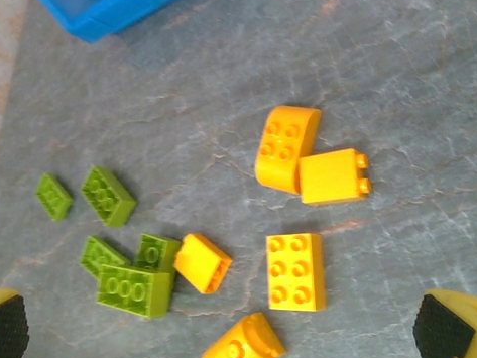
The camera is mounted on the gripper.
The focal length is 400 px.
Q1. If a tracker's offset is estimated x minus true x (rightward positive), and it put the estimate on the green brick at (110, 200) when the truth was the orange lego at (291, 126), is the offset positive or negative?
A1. Negative.

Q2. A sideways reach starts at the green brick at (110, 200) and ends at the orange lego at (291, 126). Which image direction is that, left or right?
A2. Right.

